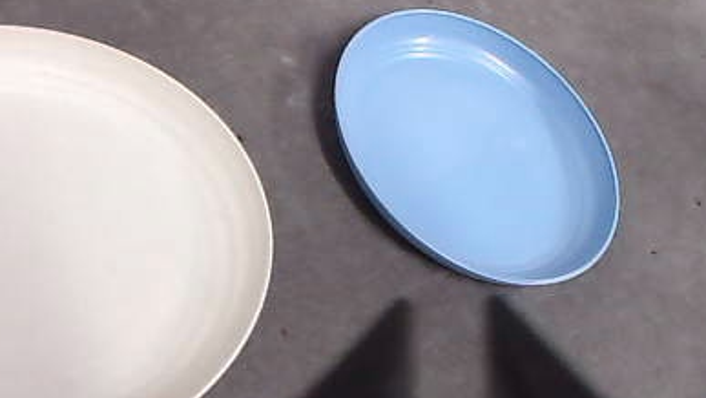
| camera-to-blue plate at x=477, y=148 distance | 52.0 centimetres |
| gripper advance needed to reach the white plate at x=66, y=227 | 22.4 centimetres |
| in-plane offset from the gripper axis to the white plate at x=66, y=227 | 17.1 centimetres to the left, 10.1 centimetres down |
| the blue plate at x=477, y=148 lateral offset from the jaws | 1.5 centimetres to the right |
